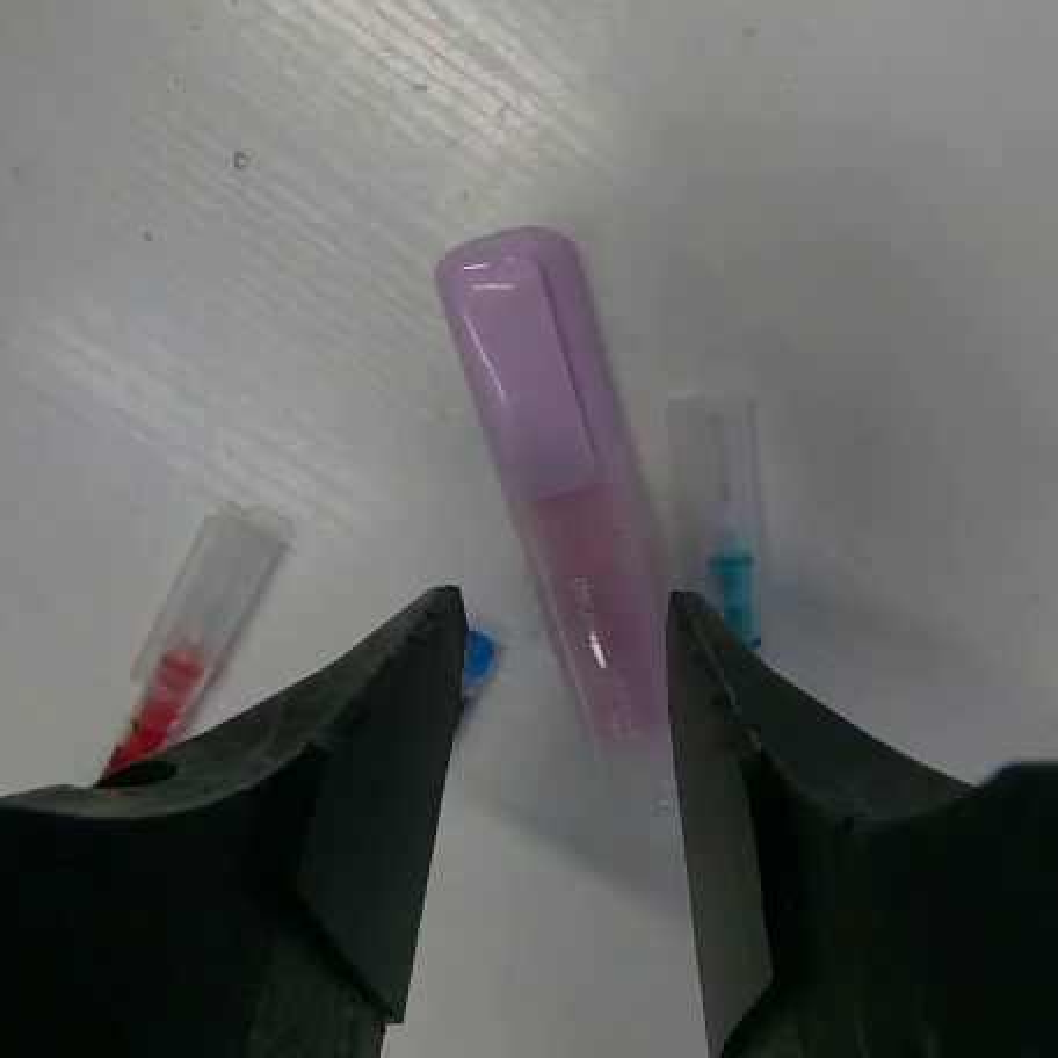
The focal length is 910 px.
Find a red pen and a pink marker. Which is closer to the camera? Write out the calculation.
Red pen: pixel (237, 548), depth ≈ 18.1 cm
Pink marker: pixel (511, 286), depth ≈ 14.8 cm
Comparison: 14.8 < 18.1
Answer: pink marker
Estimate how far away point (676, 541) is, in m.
0.18
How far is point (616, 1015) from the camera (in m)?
0.22
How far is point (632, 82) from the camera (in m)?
0.15
